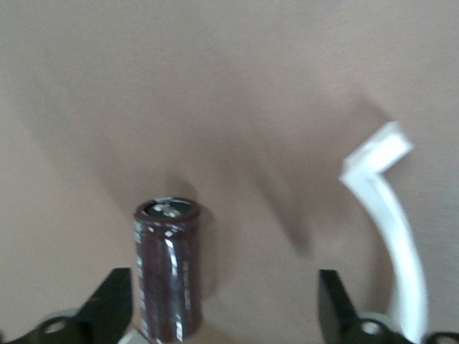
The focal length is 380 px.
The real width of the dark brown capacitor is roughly 2.8 cm.
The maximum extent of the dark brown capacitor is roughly 6.7 cm.
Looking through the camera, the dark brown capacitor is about 16.6 cm away.
